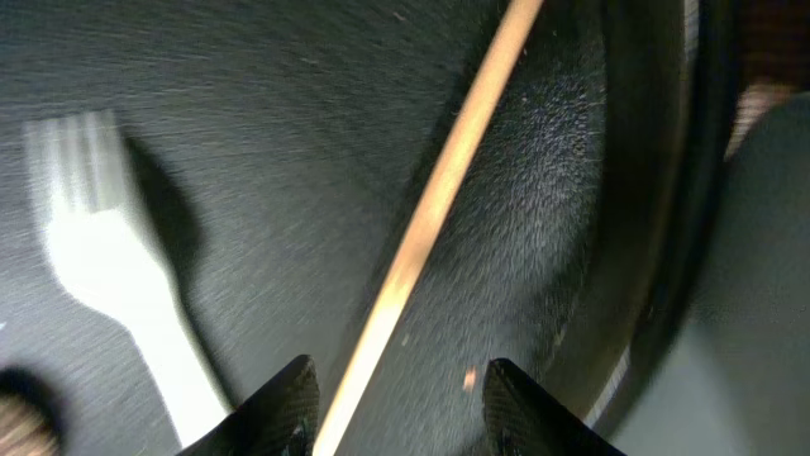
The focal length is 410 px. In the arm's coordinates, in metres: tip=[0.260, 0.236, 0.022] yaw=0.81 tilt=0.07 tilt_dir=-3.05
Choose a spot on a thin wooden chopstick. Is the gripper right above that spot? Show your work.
Thin wooden chopstick: at (468, 131)
Going straight down, the gripper lands at: (405, 313)
Offset right in the picture ≈ 0.014 m
Offset up in the picture ≈ 0.053 m
Picture right, in the arm's axes = (cos(yaw), sin(yaw)) = (cos(0.81), sin(0.81)) = (0.689, 0.724)
Picture up, in the arm's axes = (-sin(yaw), cos(yaw)) = (-0.724, 0.689)
Move = offset right · picture right + offset up · picture up = 0.014 · (0.689, 0.724) + 0.053 · (-0.724, 0.689) = (-0.029, 0.047) m
New position = tip + move = (0.260, 0.236) + (-0.029, 0.047) = (0.231, 0.283) m
Length of the move = √((-0.029)² + 0.047²) = 0.055 m
Lined up (within 0.02 m)? 0.055 ≥ 0.02, so no
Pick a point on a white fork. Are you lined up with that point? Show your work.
White fork: at (108, 260)
Going straight down, the gripper lands at: (405, 313)
Offset right in the picture ≈ -0.082 m
Offset up in the picture ≈ 0.017 m
Picture right, in the arm's axes = (cos(yaw), sin(yaw)) = (cos(0.81), sin(0.81)) = (0.689, 0.724)
Picture up, in the arm's axes = (-sin(yaw), cos(yaw)) = (-0.724, 0.689)
Move = offset right · picture right + offset up · picture up = -0.082 · (0.689, 0.724) + 0.017 · (-0.724, 0.689) = (-0.069, -0.048) m
New position = tip + move = (0.260, 0.236) + (-0.069, -0.048) = (0.191, 0.188) m
Length of the move = √((-0.069)² + (-0.048)²) = 0.084 m
Lined up (within 0.02 m)? 0.084 ≥ 0.02, so no
